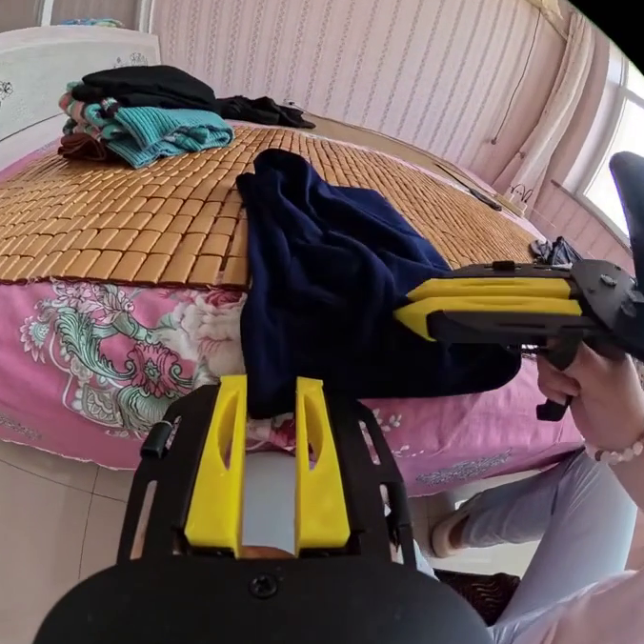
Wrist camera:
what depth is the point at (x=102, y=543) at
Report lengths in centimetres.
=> 31.9
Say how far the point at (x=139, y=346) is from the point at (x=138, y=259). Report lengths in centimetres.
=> 9.6
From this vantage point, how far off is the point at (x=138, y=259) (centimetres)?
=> 20.1
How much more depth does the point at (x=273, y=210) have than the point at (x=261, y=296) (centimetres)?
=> 7.0
